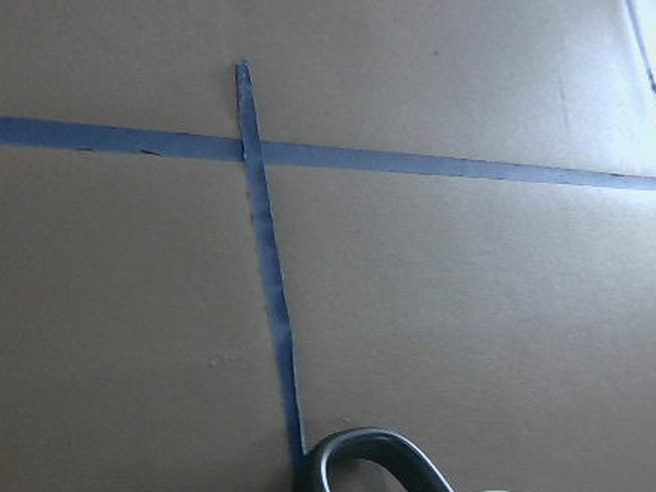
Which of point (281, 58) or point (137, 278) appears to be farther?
point (281, 58)

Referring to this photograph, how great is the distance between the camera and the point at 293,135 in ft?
1.000

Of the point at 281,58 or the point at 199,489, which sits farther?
the point at 281,58

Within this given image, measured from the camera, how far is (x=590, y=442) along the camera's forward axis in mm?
391

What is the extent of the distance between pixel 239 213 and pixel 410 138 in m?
0.120

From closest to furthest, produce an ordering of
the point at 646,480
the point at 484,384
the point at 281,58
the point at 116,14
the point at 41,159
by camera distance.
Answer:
1. the point at 41,159
2. the point at 116,14
3. the point at 281,58
4. the point at 484,384
5. the point at 646,480

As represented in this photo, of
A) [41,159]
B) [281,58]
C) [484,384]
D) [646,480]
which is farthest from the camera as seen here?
[646,480]

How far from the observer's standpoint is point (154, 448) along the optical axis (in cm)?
22.9

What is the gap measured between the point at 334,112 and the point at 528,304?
0.505 ft

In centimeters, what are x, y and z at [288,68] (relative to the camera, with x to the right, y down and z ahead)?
(-1.8, -8.0, 31.3)

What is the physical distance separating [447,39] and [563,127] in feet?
0.364

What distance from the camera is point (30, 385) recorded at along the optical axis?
209mm

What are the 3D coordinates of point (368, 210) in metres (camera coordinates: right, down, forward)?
(0.019, -0.016, 0.323)

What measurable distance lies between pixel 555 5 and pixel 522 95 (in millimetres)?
105

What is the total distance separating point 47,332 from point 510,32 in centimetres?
34.8

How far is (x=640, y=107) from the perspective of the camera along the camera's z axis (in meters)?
0.544

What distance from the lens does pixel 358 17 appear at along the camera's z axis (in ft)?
1.160

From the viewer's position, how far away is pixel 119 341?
231mm

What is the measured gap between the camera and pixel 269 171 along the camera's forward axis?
0.291 metres

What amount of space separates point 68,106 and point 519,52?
307 mm

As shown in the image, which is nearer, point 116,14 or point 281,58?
point 116,14

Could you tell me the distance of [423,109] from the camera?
1.211 feet

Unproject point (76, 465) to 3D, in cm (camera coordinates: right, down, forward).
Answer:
(-7.7, 6.7, 21.2)
